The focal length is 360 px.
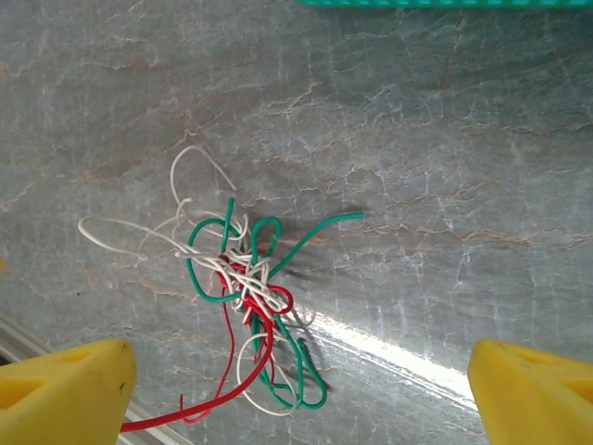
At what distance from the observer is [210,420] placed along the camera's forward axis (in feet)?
0.914

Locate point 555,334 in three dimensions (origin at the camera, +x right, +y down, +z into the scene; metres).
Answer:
(0.125, 0.056, 0.176)

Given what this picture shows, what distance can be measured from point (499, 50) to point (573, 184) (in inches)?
2.95

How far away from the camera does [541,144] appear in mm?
174

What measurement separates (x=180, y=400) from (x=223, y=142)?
20.5cm

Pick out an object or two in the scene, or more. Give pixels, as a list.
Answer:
- cables [246, 287]

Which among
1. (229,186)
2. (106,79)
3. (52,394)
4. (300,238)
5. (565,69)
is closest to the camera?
(52,394)

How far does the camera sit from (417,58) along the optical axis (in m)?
0.197

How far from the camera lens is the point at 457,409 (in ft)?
0.650

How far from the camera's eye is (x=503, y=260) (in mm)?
184

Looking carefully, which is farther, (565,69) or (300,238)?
(300,238)

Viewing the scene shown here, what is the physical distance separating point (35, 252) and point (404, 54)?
39.6cm

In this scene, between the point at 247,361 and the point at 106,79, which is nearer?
the point at 247,361

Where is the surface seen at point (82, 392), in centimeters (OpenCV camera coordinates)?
(-4.5, 3.6, 7.4)

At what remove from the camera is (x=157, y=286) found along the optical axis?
0.296 m

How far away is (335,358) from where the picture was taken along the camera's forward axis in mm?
229

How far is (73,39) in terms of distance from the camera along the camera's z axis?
12.86 inches

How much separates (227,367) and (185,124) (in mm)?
184
